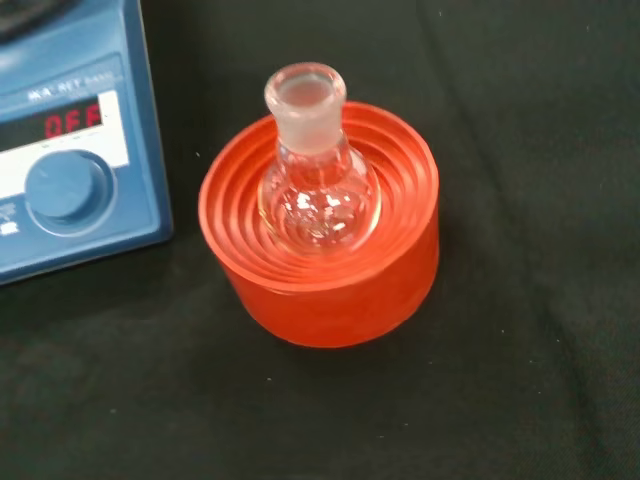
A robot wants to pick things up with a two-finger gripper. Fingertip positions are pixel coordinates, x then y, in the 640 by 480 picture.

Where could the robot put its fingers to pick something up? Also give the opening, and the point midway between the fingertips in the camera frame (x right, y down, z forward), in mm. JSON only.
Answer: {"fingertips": [[23, 234], [111, 144]], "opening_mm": 55, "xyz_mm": [-114, -23, 275]}

